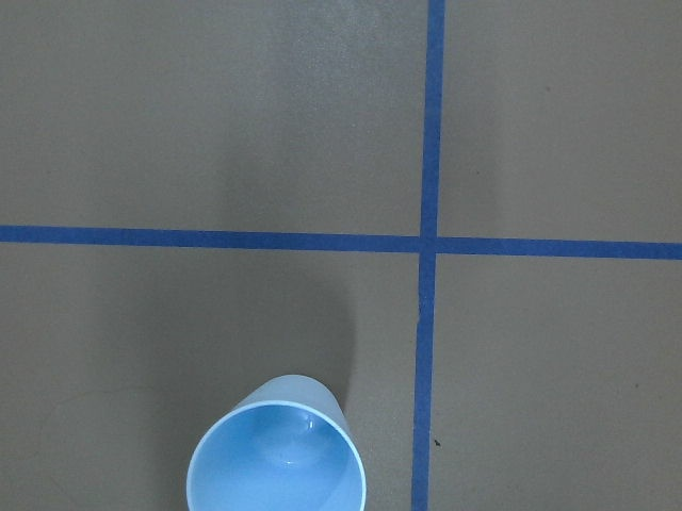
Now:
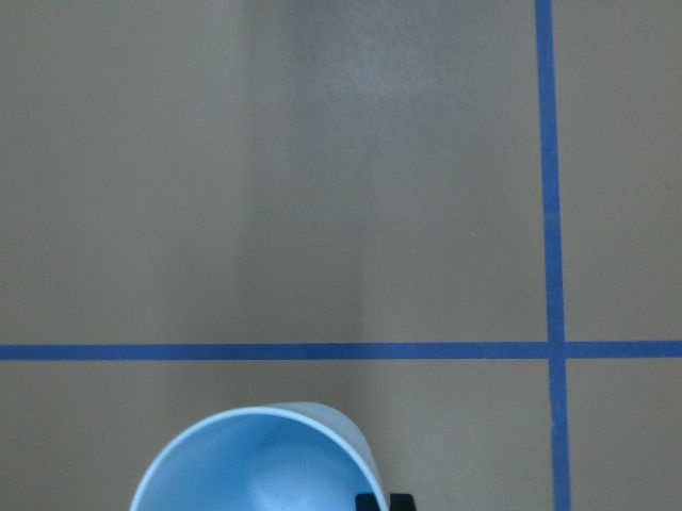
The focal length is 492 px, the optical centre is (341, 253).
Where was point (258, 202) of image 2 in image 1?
[135, 80]
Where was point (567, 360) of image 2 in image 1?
[437, 255]
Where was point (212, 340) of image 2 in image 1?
[83, 221]
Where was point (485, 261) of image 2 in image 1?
[364, 153]
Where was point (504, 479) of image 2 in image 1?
[370, 368]
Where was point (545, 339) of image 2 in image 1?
[417, 233]
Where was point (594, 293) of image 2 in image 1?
[467, 190]
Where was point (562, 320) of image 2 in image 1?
[435, 216]
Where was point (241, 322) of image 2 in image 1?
[113, 203]
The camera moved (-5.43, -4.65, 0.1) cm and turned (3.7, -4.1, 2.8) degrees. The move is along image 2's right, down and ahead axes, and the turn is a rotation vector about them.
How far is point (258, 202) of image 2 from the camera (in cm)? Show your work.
Match in image 1: (135, 80)
Lens distortion: small
Without the rotation = (135, 80) rotated by (-3.7, 4.1, -2.8) degrees = (172, 128)
Shift in x = 172 - 258 = -86 px
Pixels from centre = 172 - 341 = -169 px
Depth = (focal length × move right - pixels from centre × move ahead) / shift = (492 × (-5.43) - (-169) × 0.1) / (-86) = (-2671.56 - (-16.9)) / (-86) = -2654.66 / (-86) = 30.9 cm
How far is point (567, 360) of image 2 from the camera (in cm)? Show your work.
Match in image 1: (437, 255)
Lens distortion: small
Without the rotation = (437, 255) rotated by (-3.7, 4.1, -2.8) degrees = (475, 281)
Shift in x = 475 - 567 = -92 px
Pixels from centre = 475 - 341 = 134 px
Depth = (focal length × move right - pixels from centre × move ahead) / shift = (492 × (-5.43) - 134 × 0.1) / (-92) = (-2671.56 - 13.4) / (-92) = -2684.96 / (-92) = 29.2 cm
